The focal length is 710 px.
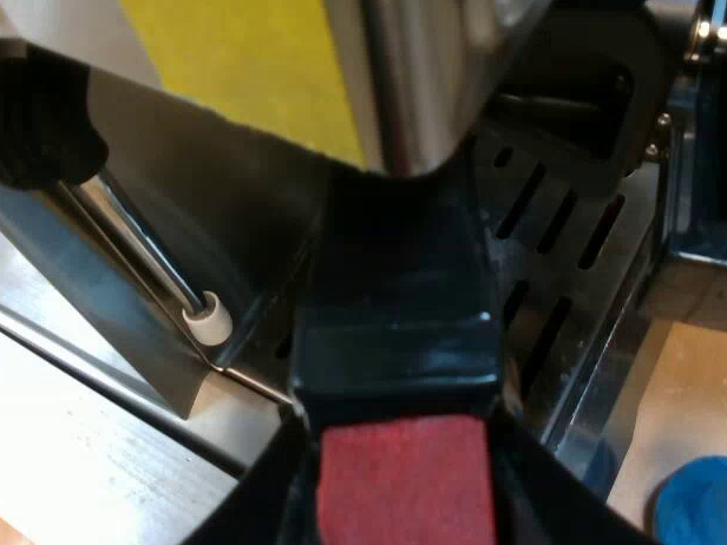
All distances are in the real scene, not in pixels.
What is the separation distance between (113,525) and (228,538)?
0.587 ft

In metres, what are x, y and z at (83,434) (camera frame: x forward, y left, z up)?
(0.254, 0.099, -0.057)

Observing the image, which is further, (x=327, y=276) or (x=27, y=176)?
(x=27, y=176)

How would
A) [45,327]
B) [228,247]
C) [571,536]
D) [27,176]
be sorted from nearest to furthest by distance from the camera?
1. [571,536]
2. [27,176]
3. [228,247]
4. [45,327]

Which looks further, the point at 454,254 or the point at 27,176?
the point at 27,176

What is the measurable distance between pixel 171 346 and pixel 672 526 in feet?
0.590

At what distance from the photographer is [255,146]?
0.234 metres

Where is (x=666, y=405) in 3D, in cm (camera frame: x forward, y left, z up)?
(28.0, -11.8, -5.2)

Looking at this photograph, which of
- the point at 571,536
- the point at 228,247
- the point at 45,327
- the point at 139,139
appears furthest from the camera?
the point at 45,327

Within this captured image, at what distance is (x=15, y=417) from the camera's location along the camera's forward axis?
263 mm

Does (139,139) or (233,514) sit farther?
(139,139)

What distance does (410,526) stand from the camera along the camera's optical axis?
76mm

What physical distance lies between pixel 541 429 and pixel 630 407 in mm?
42

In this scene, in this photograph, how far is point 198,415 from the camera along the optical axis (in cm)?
24.9

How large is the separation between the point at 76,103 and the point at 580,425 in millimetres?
169

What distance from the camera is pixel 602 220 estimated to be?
0.265 m

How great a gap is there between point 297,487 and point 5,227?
0.388 feet

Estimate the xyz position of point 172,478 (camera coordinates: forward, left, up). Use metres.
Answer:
(0.240, 0.064, -0.069)

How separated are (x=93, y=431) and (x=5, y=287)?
0.276ft

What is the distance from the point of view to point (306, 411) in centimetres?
8.4

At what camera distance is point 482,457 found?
0.082 m

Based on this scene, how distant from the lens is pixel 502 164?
290mm

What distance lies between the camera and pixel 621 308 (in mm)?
244
